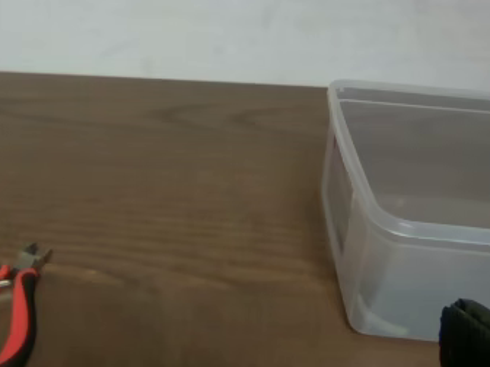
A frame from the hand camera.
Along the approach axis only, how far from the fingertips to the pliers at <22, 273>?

174 mm

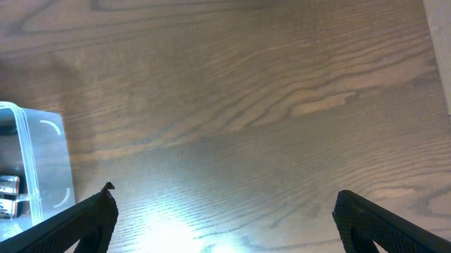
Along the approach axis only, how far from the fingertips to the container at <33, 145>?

183 mm

